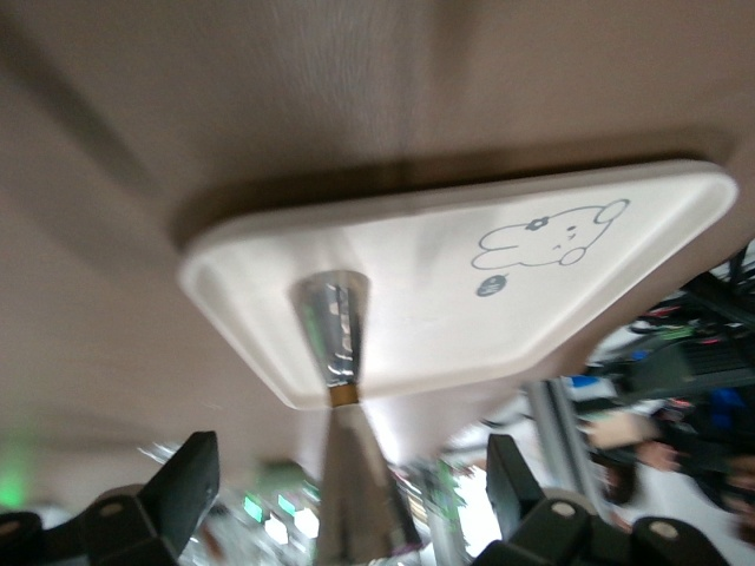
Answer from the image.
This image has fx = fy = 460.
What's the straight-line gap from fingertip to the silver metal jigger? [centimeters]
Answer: 2.0 cm
